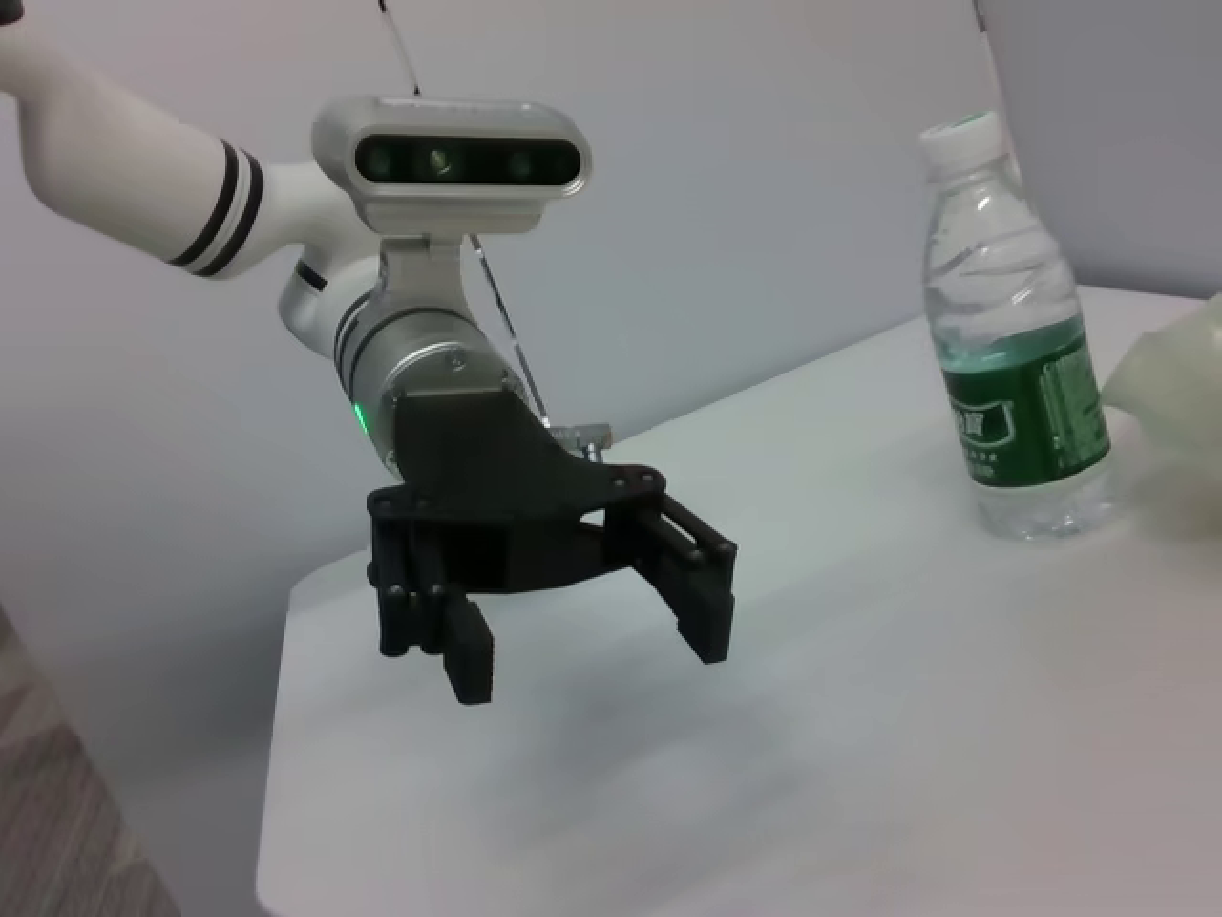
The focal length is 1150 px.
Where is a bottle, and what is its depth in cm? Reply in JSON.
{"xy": [1011, 365], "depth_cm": 46.6}
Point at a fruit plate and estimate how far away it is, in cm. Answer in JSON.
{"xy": [1175, 392], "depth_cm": 49.5}
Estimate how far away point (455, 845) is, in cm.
43.7
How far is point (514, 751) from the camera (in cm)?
48.7
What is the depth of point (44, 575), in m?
0.812
